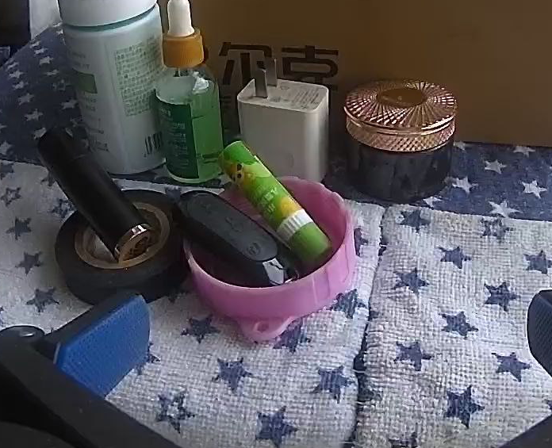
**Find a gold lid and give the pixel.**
x=400, y=136

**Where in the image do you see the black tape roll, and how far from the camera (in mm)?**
x=115, y=257, 251 millimeters

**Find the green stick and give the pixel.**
x=274, y=201

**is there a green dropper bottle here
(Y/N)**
Y

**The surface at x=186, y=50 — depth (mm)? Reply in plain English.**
The surface at x=186, y=50 lies at roughly 272 millimeters from the camera.

